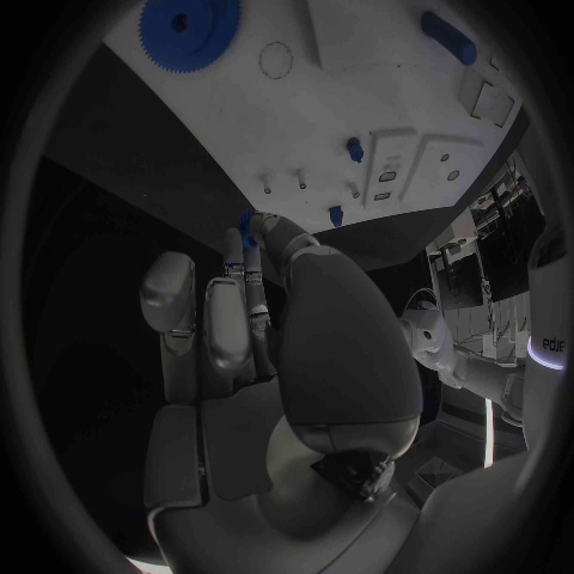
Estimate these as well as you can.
**Question:** Am I right that the surface at x=310, y=217 is closer to the camera than the surface at x=394, y=181, or not? (yes/no)
**Answer:** no

**Question:** Am I right that the surface at x=200, y=203 is closer to the camera than the surface at x=292, y=116, or not? (yes/no)
**Answer:** no

**Question:** How far is the surface at x=325, y=118 from where the picture was taken in inches?
**Answer:** 4.4 in, roughly.

**Question:** Need depth of the surface at x=374, y=122 from the camera. Answer in inches.
**Answer:** Approximately 4.3 in.

**Question:** From the camera, how far is the surface at x=170, y=141 in inches?
**Answer:** The surface at x=170, y=141 sits about 4.2 in away.

**Question:** Now find how far the surface at x=374, y=122 is from the surface at x=394, y=181. Answer in inches.
**Answer:** I'd say 3.4 in.

